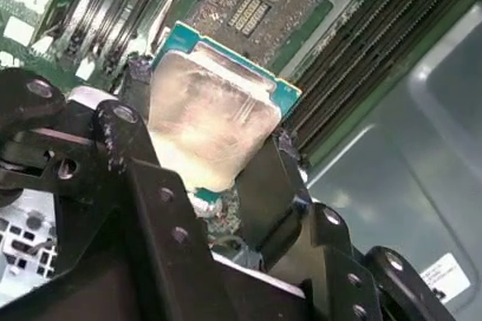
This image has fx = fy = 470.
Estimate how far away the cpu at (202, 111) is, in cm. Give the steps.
Actual size ≈ 4.1 cm
Opposite edges: (151, 77), (258, 149)
Apparent size = √((258 - 151)² + (149 - 77)²) = 129 px
Depth = focal length · actual size / apparent size = 470 · 4.1 / 129 = 14.9 cm
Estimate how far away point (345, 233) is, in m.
0.116
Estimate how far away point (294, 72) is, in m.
0.248
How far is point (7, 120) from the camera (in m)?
0.091
